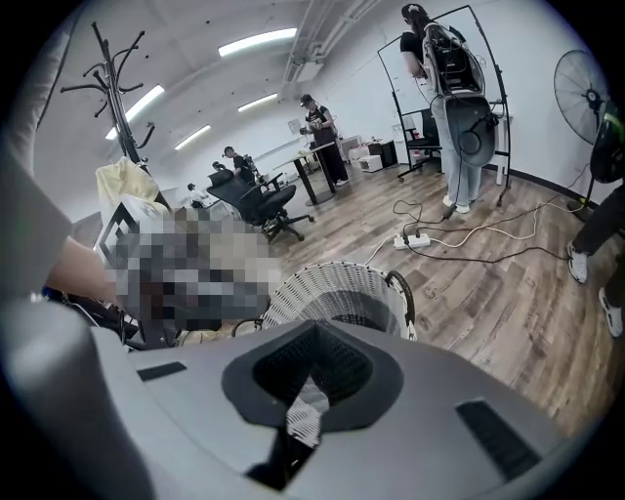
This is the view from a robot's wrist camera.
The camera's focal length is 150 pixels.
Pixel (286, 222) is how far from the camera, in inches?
66.5 in
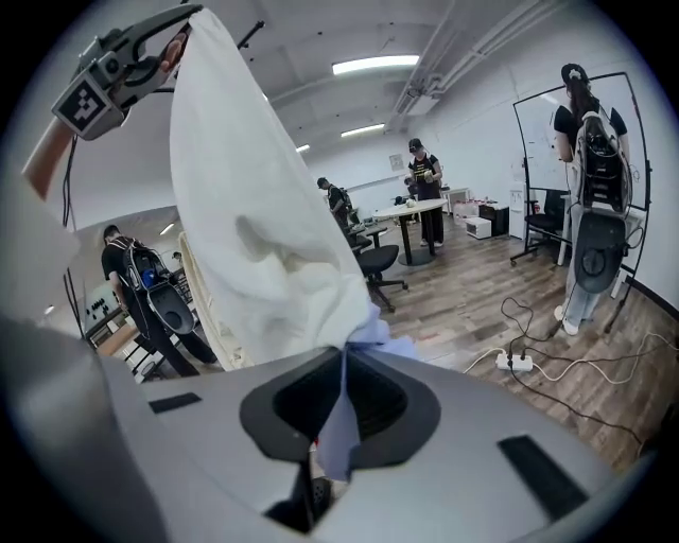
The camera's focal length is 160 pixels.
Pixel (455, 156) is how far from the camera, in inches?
109.5 in
